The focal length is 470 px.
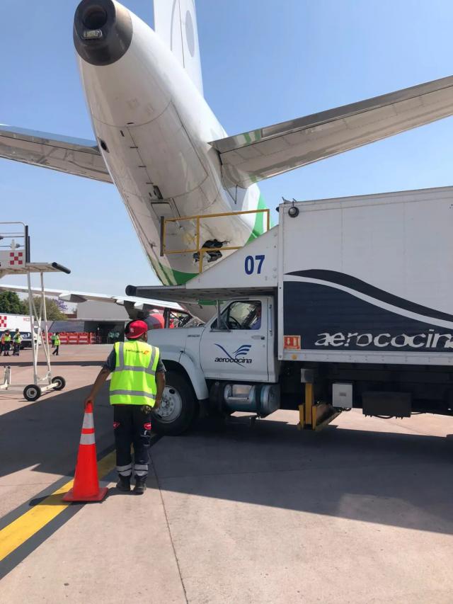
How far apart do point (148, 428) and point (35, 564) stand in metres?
1.80

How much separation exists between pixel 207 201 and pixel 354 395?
454cm

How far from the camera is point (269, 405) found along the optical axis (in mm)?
6672

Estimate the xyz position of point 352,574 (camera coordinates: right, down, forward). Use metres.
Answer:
(0.86, 1.84, 3.17)

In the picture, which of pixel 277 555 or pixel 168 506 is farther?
pixel 168 506

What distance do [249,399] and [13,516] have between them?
11.4 feet

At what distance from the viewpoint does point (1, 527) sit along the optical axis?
12.7 feet

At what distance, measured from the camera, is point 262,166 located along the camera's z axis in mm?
8789

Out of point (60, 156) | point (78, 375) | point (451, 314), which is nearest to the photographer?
point (451, 314)

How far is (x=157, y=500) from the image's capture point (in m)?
4.53

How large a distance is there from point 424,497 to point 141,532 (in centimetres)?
282

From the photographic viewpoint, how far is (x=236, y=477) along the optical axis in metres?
5.25

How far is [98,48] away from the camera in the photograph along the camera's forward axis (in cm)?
586

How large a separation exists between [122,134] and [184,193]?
1621 millimetres

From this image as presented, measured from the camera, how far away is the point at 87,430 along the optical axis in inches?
184

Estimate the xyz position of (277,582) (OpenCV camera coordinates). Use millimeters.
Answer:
(337, 1838, 3070)

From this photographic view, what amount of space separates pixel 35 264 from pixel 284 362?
645 centimetres

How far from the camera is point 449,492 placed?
4836 millimetres

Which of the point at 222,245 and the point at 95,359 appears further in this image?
the point at 95,359

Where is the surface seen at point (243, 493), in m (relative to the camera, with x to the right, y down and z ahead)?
(0.18, 1.94, 4.75)

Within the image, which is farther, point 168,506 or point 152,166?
point 152,166

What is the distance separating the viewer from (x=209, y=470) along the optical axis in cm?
548

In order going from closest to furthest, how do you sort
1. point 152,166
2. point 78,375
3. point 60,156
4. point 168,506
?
point 168,506 < point 152,166 < point 60,156 < point 78,375
